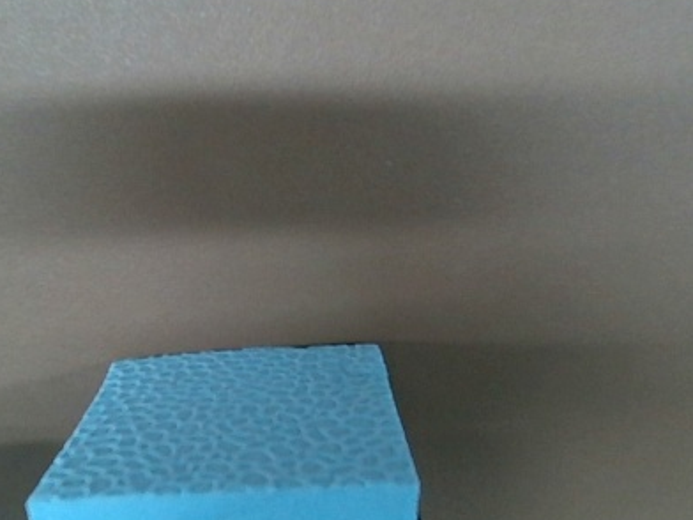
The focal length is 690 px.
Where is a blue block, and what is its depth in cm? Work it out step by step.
Location: (251, 462)
Edge pixels: (53, 464), (412, 464)
Apparent size = 412 - 53 = 359 px
Real size ≈ 5.8 cm
Depth = focal length × real size / apparent size = 690 × 5.8 / 359 = 11.1 cm
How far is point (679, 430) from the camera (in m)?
0.18
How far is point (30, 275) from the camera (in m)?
0.15
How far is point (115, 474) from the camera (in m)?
0.11
